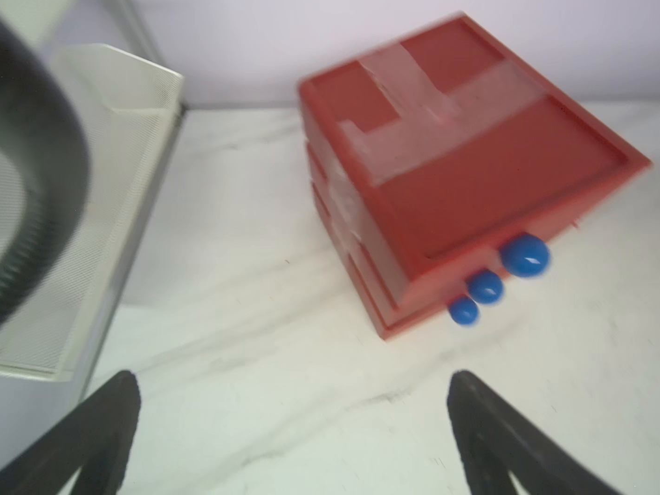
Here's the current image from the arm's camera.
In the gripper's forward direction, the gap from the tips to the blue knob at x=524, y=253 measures 118 millimetres.
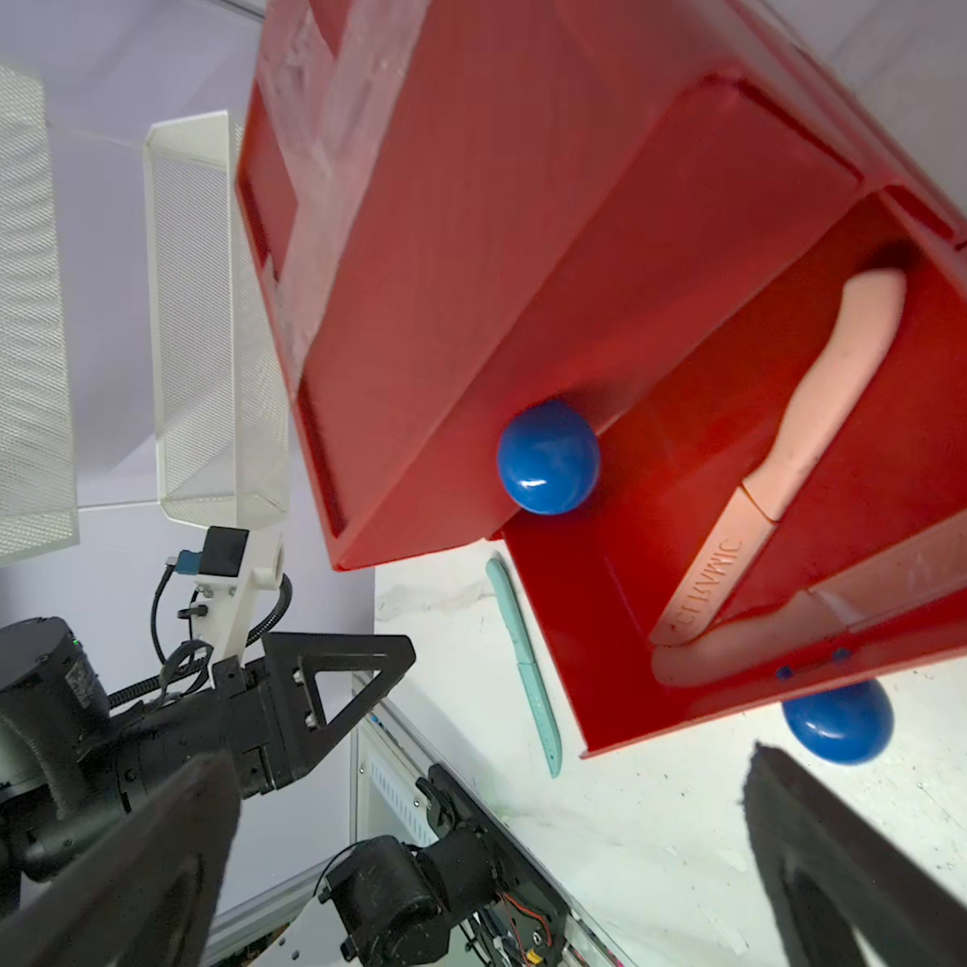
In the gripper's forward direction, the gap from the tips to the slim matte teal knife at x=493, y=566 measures 347 millimetres.
